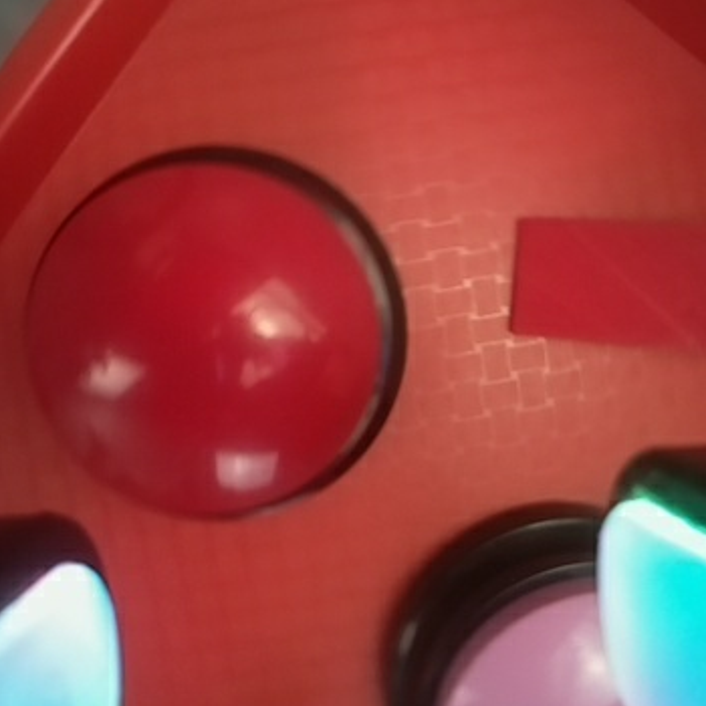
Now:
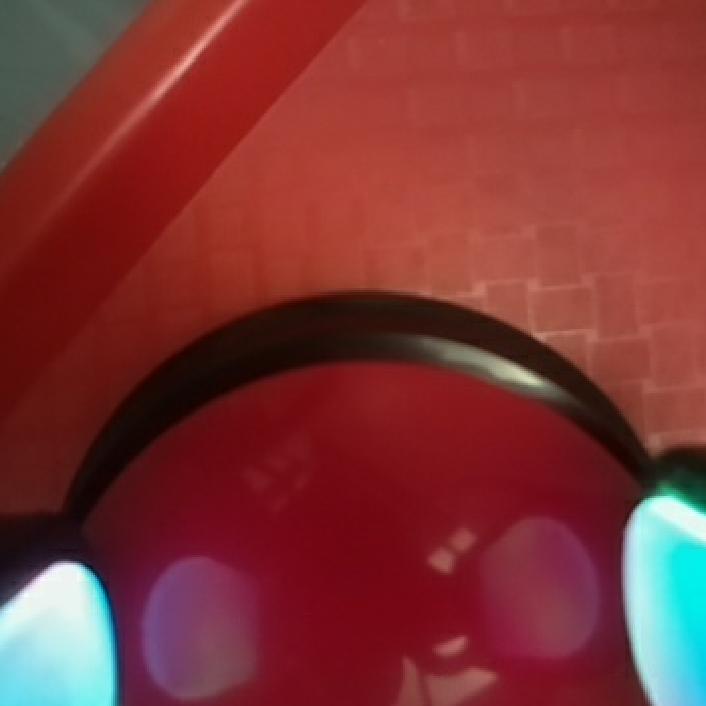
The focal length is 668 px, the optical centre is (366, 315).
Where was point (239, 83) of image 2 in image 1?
[114, 33]
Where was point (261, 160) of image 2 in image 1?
[134, 79]
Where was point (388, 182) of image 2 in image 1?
[214, 87]
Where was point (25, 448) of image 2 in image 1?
[5, 268]
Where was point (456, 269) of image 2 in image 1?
[260, 137]
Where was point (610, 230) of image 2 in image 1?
[355, 106]
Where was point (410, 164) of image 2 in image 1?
[227, 74]
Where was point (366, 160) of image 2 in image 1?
[199, 74]
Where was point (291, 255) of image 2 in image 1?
[158, 136]
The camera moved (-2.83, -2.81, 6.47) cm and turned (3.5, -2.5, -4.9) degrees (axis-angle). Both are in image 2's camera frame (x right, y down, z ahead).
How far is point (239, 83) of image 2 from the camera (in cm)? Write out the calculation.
In image 1: (114, 33)
Lens distortion: too large to triangulate
Estimated depth ≈ 9.1 cm
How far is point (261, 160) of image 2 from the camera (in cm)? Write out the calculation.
In image 1: (134, 79)
Lens distortion: small
Corrected for the turn = (134, 79) rotated by (-3.5, 2.5, 4.9) degrees = (189, 110)
Disparity in x = 189 - 261 = -72 px
Pixels from centre = 189 - 366 = -177 px
Depth = (focal length * move right - pixels from centre * move ahead) / disparity = (668 * (-2.83) - (-177) * 6.47) / (-72) = (-1890.44 - (-1145.19)) / (-72) = -745.25 / (-72) = 10.4 cm
